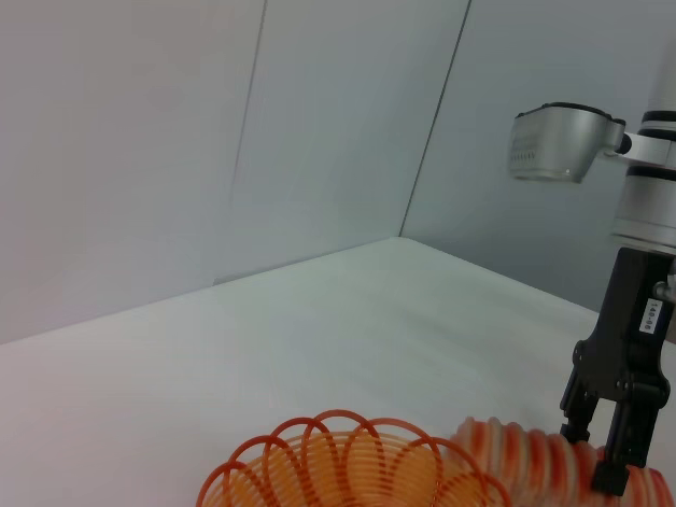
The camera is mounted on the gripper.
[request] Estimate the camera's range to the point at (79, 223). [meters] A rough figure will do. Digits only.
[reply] 0.45
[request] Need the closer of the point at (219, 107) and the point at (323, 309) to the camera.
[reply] point at (219, 107)
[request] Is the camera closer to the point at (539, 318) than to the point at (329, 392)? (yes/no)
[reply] No
